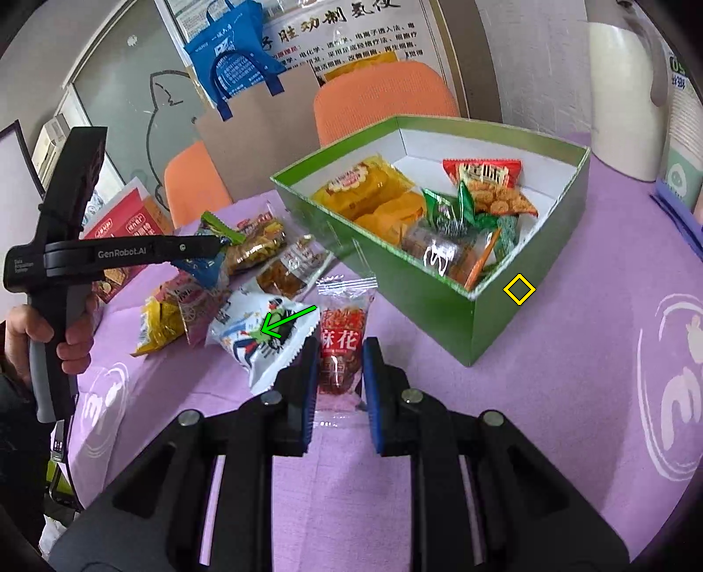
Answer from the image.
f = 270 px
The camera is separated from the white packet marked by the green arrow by 18.5 cm.
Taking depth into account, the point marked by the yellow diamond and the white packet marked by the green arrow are 16.8 cm apart.
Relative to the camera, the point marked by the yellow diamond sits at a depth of 12.8 cm.
